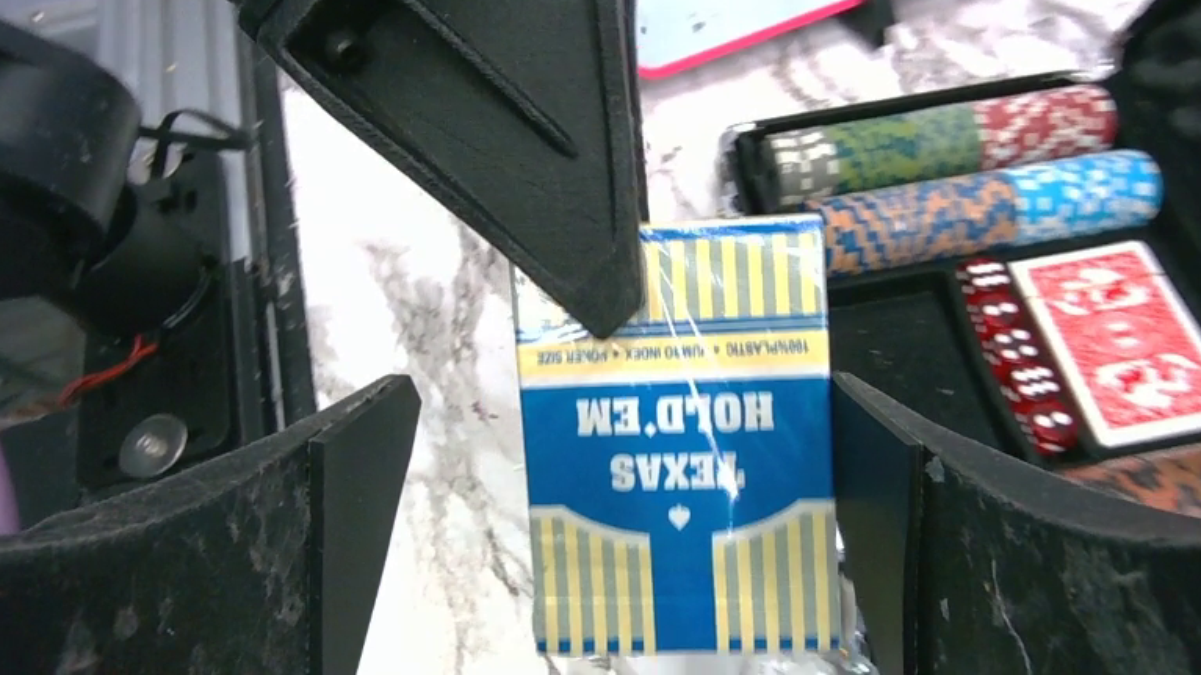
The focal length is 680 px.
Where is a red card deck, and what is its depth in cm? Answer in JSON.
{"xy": [1153, 386], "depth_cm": 28.5}
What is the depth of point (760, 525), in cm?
13.7
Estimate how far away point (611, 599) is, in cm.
14.1
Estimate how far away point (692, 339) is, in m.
0.137
